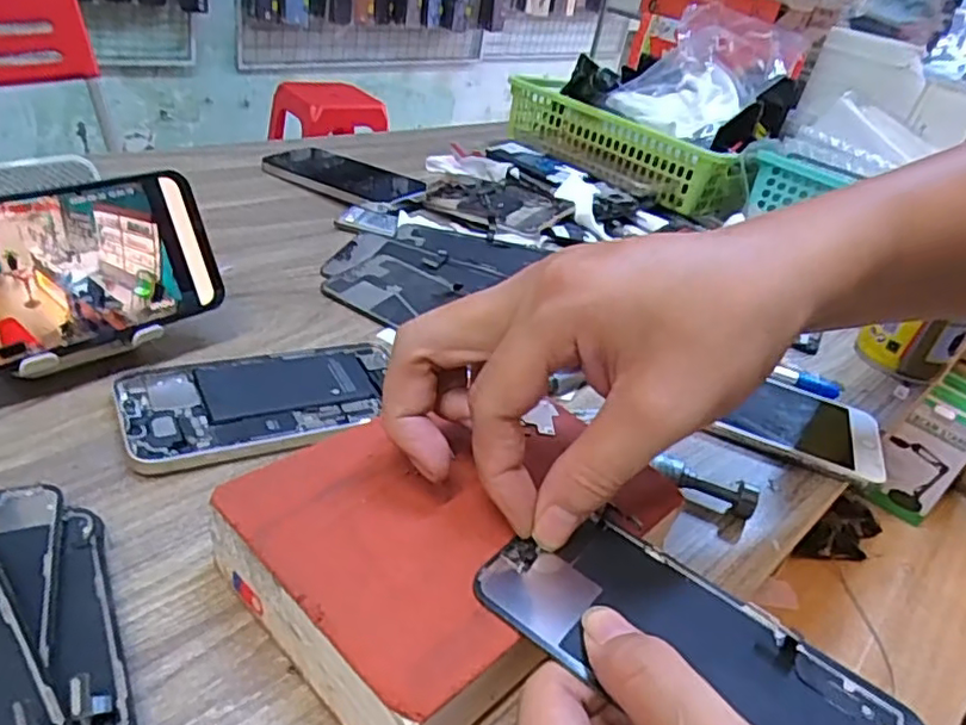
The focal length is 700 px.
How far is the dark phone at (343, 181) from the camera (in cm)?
64.2
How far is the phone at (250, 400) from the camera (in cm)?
35.9
